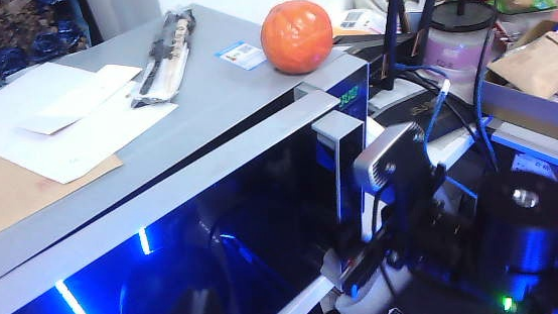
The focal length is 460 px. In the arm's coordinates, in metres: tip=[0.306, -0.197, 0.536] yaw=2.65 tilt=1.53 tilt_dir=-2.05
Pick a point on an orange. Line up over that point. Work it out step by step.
Orange: pixel (296, 36)
Going straight down, the gripper lands: below the image
Error right in the image ≈ 0.041 m
Error up in the image ≈ 0.361 m
Image right, in the arm's axes = (cos(yaw), sin(yaw)) = (cos(2.65), sin(2.65)) = (-0.882, 0.472)
Image up, in the arm's axes = (-sin(yaw), cos(yaw)) = (-0.472, -0.882)
Move = error right · image right + error up · image up = 0.041 · (-0.882, 0.472) + 0.361 · (-0.472, -0.882) = (-0.207, -0.299) m
New position = tip + move = (0.306, -0.197) + (-0.207, -0.299) = (0.099, -0.496) m
Length of the move = √((-0.207)² + (-0.299)²) = 0.364 m
Lined up to begin with (within 0.02 m)? 0.364 ≥ 0.02, so no
